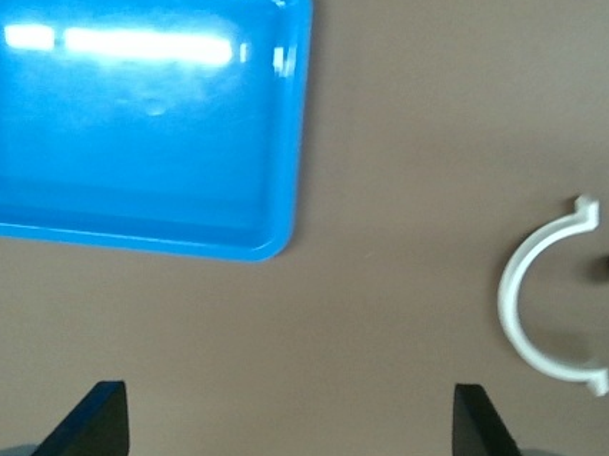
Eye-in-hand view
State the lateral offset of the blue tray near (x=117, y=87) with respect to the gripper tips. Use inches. About 7 inches to the left, I think.
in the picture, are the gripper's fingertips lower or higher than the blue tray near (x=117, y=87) In the picture, the gripper's fingertips appear lower than the blue tray near (x=117, y=87).
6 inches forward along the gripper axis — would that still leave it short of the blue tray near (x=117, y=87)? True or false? true
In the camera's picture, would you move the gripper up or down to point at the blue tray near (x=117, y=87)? Up.
